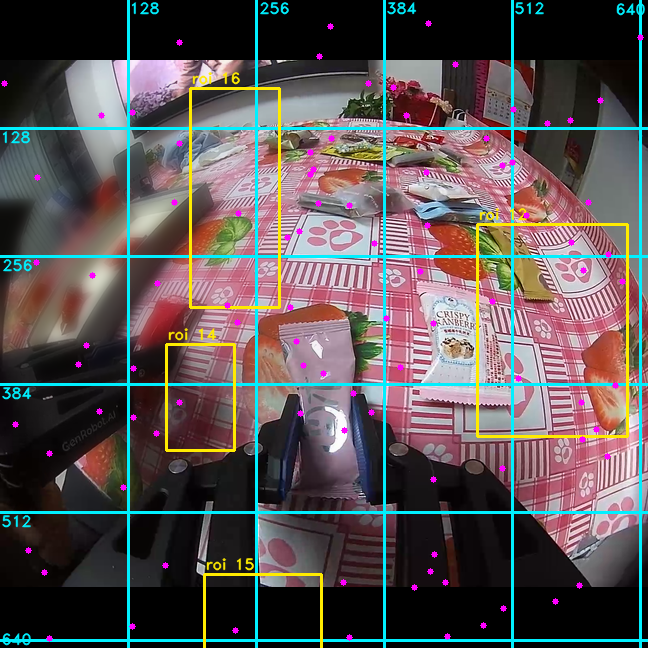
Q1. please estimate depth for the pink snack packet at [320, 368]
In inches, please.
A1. 4.9 in.

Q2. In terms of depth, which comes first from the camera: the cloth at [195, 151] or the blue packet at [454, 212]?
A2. Going with the blue packet.

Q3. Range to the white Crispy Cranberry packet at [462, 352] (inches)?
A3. Roughly 4.7 in.

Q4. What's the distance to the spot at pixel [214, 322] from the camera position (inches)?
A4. Depth: 6.6 in.

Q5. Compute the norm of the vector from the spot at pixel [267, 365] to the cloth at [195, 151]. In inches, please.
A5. It comes to 22.2 in.

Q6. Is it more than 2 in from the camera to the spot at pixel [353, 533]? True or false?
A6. True

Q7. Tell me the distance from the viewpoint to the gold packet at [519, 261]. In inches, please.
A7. 6.3 in.

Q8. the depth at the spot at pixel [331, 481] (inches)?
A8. I'd estimate 3.8 in.

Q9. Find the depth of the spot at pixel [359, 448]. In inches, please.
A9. Roughly 3.4 in.

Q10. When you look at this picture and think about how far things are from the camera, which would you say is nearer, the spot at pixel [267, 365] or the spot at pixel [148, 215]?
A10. The spot at pixel [267, 365], it seems.

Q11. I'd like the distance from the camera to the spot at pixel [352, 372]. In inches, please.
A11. It's about 5.0 in away.

